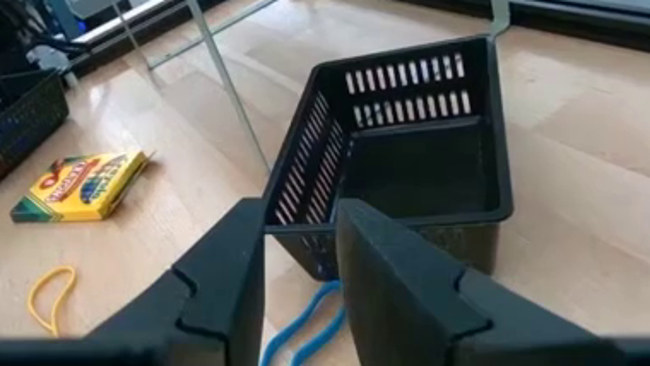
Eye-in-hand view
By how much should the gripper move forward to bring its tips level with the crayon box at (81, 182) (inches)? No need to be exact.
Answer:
I'd say 12 in.
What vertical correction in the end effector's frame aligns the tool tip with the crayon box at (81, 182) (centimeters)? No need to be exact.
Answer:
Go 14 cm down.
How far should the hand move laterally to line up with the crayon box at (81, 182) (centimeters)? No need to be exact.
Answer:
15 cm left, approximately.
